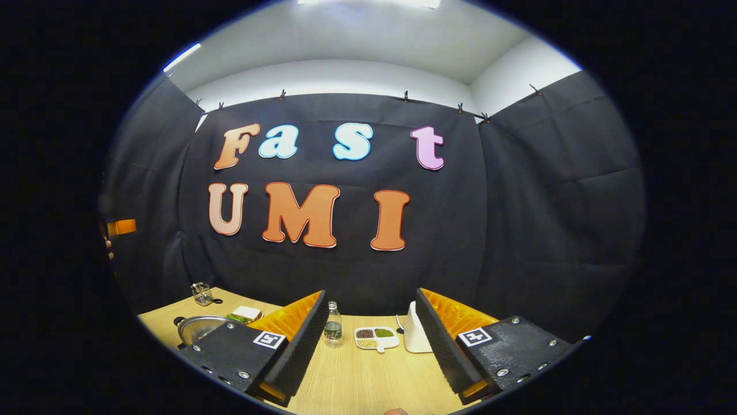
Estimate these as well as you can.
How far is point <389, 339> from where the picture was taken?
498mm.
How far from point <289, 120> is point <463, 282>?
1373mm.
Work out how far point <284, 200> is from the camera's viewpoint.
768mm.
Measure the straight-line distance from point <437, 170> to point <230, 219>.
1097mm.
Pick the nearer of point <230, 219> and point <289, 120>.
Point <230, 219>.
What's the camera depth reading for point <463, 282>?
808mm.
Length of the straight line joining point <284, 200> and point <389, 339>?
773mm.
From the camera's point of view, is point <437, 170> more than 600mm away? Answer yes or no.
Yes.
